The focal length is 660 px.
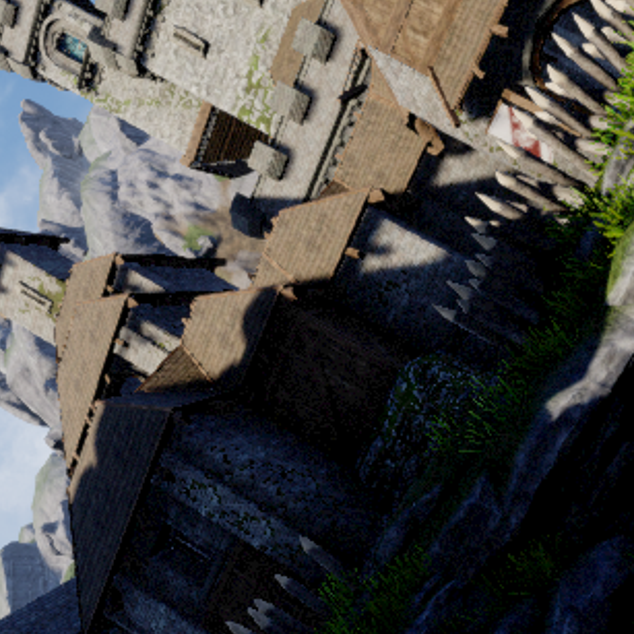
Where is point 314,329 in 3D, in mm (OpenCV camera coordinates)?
(19, 414, 17633)

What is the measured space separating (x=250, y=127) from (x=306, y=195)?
12889mm

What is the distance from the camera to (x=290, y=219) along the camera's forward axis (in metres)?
22.5

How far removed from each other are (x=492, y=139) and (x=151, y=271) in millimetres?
15415

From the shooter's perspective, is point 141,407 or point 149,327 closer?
point 141,407

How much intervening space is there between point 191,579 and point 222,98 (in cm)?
3408

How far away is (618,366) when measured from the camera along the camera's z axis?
918cm

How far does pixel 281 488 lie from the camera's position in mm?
15127

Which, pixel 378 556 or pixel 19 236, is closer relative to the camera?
pixel 378 556

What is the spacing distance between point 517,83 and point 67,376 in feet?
60.7

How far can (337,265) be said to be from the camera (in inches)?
789

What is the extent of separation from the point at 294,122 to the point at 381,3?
17.3 m

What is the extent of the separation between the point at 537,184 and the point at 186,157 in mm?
37707

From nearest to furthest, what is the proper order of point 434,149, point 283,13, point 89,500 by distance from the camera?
point 89,500 → point 434,149 → point 283,13

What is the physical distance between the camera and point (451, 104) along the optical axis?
18.2 meters

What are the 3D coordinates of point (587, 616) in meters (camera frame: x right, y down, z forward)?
(3.48, 3.85, 7.62)

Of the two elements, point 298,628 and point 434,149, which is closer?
point 298,628

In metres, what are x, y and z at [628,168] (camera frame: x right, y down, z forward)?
(5.30, -2.48, 11.18)

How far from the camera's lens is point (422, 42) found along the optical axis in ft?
63.3

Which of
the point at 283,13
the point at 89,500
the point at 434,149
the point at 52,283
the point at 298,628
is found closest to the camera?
the point at 298,628

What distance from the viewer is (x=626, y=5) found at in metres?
13.3

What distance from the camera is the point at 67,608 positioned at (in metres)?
28.9

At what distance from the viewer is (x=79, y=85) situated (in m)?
50.9
